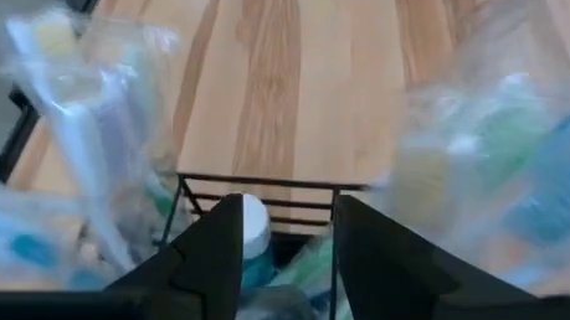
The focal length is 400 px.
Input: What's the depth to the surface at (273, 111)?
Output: 33.2 centimetres
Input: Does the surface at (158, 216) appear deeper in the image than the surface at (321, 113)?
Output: nope
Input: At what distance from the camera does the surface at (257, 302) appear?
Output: 17.1 centimetres
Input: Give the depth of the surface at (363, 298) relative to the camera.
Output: 8.6 centimetres
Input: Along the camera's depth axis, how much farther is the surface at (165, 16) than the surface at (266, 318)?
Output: 23.9 centimetres
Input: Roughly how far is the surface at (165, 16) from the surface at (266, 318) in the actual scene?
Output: 34.1 centimetres
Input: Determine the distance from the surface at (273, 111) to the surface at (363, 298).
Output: 25.7 centimetres
